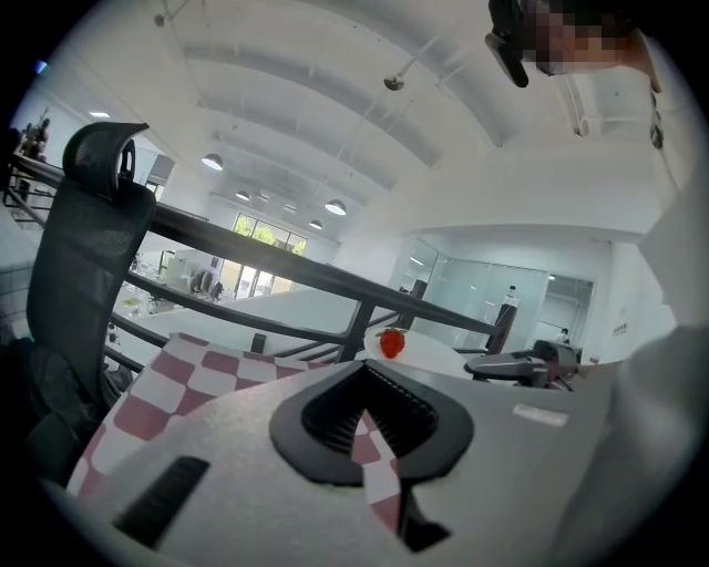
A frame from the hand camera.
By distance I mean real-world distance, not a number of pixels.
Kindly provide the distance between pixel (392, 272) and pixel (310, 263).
Around 3.53 m.
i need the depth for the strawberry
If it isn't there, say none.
Roughly 0.22 m.
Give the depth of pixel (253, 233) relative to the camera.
5.33 m, roughly.
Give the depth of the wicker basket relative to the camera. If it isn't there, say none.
none
